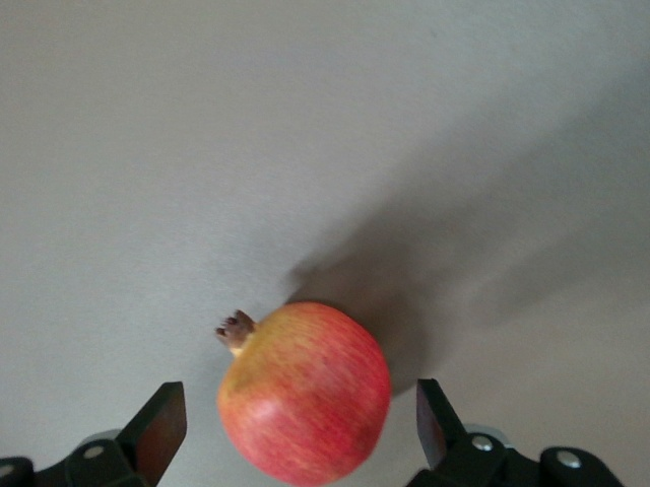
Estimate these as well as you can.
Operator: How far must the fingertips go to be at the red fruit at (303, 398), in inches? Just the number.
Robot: 0.7
